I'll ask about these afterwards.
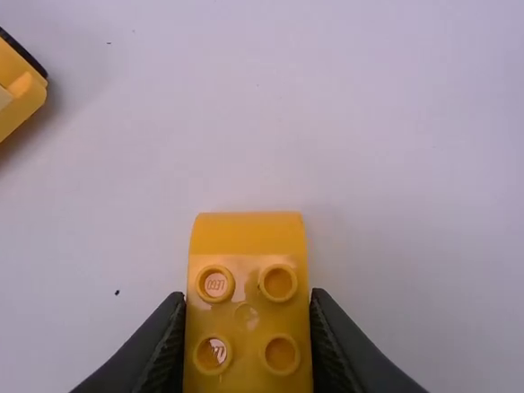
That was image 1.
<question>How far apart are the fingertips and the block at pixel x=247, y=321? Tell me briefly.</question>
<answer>It's 0.4 inches.</answer>
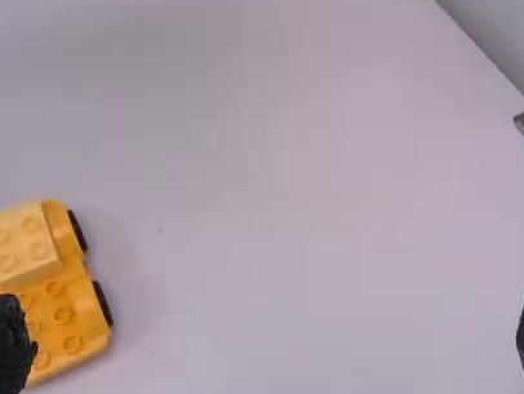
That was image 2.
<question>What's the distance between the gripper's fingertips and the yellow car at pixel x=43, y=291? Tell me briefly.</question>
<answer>Close to 8.5 inches.</answer>
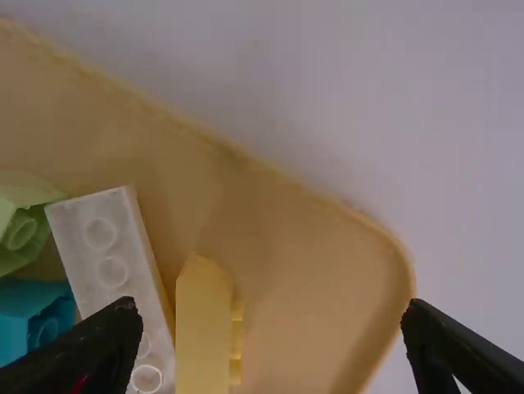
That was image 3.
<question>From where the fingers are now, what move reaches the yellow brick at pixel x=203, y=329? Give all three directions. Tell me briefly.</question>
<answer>0.9 inches left, 0.7 inches down and 0.4 inches forward, gripper frame.</answer>
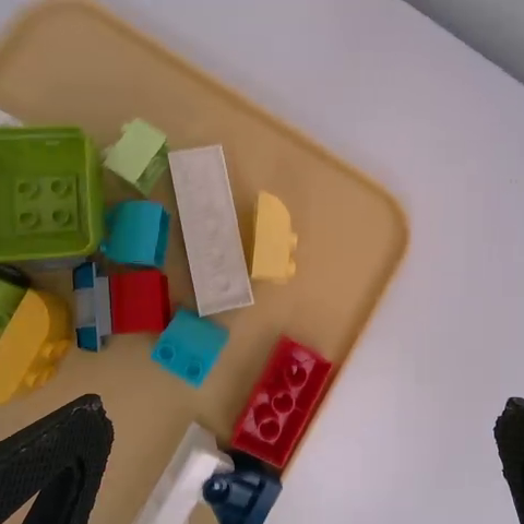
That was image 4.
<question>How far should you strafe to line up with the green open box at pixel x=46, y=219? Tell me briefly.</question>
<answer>Estimate: 5.4 inches left.</answer>
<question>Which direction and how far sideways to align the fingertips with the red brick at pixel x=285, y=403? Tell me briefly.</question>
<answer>0.3 inches left or so.</answer>
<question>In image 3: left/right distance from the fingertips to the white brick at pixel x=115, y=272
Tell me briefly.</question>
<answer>Should be 2.4 inches left.</answer>
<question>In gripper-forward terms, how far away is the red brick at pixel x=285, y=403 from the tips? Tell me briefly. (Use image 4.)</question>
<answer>The red brick at pixel x=285, y=403: 4.3 inches.</answer>
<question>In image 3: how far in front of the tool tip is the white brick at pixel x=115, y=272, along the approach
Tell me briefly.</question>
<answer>Around 1.2 inches forward.</answer>
